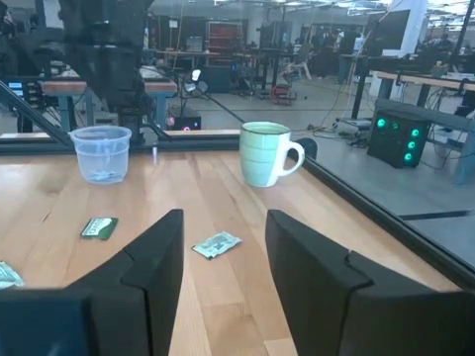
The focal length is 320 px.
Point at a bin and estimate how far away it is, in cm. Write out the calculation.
Location: (100, 153)
Edge pixels: (77, 156), (127, 152)
Span in pixels = sqrt((127 - 77)^2 + (156 - 152)^2) = 50 px
Real span: about 8.8 cm
Distance from the camera = focal length * real span / span in pixels = 320 * 8.8 / 50 = 56.3 cm
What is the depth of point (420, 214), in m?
2.426
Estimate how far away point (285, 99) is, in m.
4.772
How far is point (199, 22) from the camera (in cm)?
444.5
